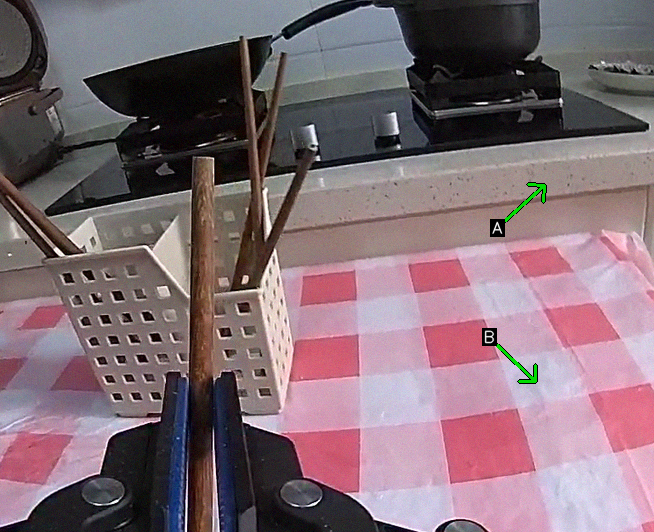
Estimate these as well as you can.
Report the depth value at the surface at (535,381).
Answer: 37 centimetres
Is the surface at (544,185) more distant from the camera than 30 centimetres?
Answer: yes
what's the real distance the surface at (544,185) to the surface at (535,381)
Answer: 24 centimetres
